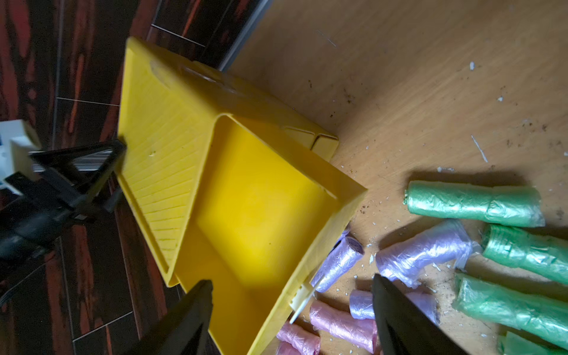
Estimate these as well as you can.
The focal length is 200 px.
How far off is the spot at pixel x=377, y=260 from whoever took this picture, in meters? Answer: 0.272
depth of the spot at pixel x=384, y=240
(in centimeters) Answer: 29.0
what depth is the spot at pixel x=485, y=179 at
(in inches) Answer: 8.8
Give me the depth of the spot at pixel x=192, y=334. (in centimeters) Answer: 8.5
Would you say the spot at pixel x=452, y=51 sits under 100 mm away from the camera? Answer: no
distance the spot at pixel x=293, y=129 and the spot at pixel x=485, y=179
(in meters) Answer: 0.223
